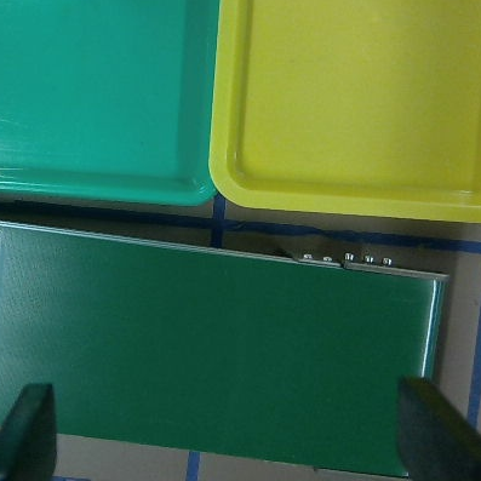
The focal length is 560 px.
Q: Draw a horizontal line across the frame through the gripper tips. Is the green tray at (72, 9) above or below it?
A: above
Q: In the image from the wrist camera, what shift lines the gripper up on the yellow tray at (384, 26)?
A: right by 16.0cm / up by 16.8cm
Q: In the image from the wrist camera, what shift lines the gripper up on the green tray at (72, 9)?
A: left by 10.5cm / up by 18.2cm
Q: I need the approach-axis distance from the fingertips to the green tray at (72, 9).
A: about 33.2cm
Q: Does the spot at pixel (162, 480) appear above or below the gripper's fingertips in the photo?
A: below
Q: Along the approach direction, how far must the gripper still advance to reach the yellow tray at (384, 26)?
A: about 33.1cm
